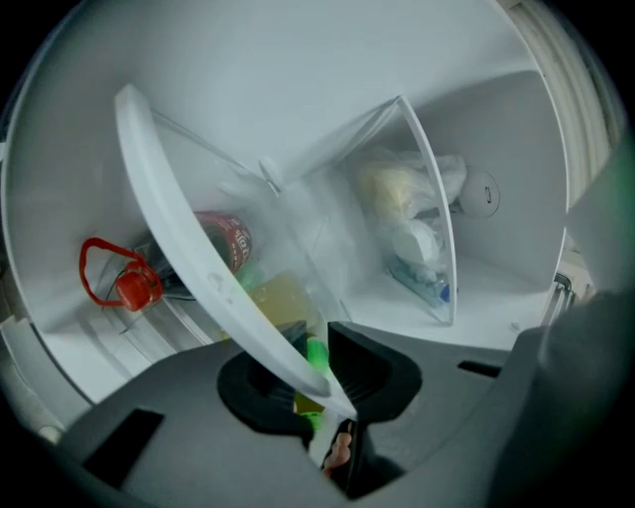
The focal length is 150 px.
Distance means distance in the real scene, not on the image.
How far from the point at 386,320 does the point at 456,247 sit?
1.037ft

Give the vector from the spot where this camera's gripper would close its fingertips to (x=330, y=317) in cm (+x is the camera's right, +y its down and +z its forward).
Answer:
(3.6, 15.0, 34.6)

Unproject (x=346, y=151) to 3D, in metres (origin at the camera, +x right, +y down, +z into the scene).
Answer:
(0.066, -0.228, 0.294)

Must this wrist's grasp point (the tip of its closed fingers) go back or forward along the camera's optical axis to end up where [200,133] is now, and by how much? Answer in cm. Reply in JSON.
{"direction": "back", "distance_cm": 3.9}

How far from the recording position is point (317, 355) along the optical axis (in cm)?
26.0

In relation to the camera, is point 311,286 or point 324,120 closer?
point 324,120

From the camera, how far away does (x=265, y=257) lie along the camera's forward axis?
42.1 centimetres

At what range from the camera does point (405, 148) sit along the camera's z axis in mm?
290

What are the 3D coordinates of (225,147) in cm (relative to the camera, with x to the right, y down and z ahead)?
(-8.0, -9.3, 10.3)

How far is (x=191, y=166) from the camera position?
0.318ft

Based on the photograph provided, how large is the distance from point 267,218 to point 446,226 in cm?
39.3

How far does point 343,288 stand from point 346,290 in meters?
0.014

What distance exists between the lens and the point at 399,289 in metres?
0.405

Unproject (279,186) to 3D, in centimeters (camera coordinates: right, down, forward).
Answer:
(-8.6, -15.4, 32.0)

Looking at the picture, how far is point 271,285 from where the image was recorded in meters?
0.208

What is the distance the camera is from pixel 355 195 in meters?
0.414

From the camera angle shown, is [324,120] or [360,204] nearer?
[324,120]

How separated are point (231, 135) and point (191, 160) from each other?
0.039m

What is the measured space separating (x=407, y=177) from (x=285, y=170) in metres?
0.231

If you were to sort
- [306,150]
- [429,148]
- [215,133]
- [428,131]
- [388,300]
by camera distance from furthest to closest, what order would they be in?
[388,300], [428,131], [306,150], [429,148], [215,133]

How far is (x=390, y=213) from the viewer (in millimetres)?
299

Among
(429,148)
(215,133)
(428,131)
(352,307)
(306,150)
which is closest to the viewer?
(215,133)

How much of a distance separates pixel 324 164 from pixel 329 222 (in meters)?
0.159

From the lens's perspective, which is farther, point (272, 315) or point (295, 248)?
point (295, 248)

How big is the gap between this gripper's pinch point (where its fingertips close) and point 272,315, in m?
0.121

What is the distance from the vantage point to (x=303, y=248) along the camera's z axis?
0.433 m

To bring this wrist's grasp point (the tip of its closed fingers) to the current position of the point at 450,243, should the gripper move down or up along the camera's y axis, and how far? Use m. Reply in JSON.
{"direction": "up", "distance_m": 0.067}
